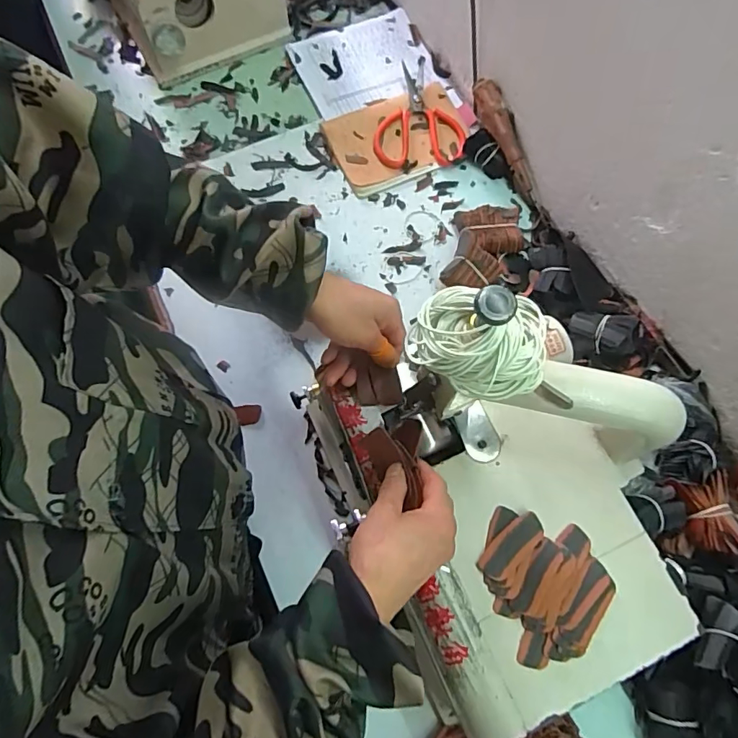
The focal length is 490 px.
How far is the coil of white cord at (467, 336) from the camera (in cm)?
30.4
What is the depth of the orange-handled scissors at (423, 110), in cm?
76.3
